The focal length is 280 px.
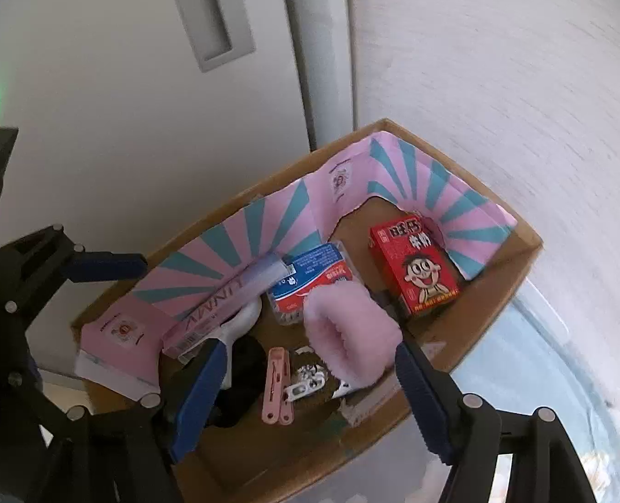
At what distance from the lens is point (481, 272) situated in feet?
0.61

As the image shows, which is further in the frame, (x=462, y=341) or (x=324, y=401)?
(x=324, y=401)

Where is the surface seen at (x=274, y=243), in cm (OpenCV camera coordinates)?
(-2.6, -0.6, 20.8)

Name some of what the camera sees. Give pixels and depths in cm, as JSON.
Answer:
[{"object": "pink clothes peg", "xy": [277, 384], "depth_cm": 16.2}]

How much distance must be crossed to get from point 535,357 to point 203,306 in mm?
305

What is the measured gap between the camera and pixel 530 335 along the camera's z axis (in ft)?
0.67

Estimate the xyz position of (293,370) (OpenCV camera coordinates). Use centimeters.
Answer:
(-1.1, 8.0, 17.7)

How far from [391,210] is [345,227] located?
0.153 ft

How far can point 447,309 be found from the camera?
18.2 cm

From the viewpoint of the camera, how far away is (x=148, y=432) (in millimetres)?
52

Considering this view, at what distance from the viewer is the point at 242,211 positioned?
0.571ft

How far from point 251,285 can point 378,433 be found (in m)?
0.14

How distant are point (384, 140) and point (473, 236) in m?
0.10

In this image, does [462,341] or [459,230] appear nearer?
[462,341]

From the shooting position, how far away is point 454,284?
0.605ft

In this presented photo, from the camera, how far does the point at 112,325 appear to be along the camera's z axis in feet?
0.51

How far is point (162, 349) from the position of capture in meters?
0.19

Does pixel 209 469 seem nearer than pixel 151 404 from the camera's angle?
No
